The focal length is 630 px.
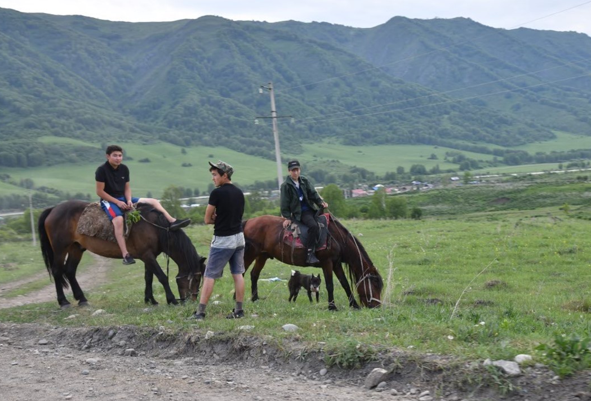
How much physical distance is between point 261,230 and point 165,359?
458 centimetres

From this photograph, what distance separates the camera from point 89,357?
28.0ft

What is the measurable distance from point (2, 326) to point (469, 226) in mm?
25408

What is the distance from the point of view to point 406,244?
24.8 metres

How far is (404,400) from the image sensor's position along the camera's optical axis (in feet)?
20.7

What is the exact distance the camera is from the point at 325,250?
11.9 meters

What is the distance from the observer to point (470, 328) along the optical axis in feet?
25.2

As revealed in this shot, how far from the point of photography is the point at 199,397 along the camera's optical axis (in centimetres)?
647

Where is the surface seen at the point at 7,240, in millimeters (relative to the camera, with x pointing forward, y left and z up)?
(51134, 23446, -3237)

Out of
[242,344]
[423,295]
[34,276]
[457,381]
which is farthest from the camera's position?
[34,276]

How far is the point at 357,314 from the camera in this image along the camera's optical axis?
30.6 ft

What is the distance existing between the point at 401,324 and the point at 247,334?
81.1 inches

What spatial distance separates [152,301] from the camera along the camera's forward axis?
12.2 metres

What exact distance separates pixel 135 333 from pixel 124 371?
5.49 ft

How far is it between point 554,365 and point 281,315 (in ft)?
15.0

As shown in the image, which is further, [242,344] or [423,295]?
[423,295]

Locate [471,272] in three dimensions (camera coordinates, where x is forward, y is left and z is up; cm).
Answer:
(1780, -498, -205)

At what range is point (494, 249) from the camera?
2180 cm

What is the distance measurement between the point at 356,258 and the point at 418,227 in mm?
23121

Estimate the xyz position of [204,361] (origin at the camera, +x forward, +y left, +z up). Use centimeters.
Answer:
(821, 119, -210)

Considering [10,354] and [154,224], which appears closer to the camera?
[10,354]

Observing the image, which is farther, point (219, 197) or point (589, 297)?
point (589, 297)

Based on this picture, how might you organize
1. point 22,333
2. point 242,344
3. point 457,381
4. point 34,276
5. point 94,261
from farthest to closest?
point 94,261, point 34,276, point 22,333, point 242,344, point 457,381
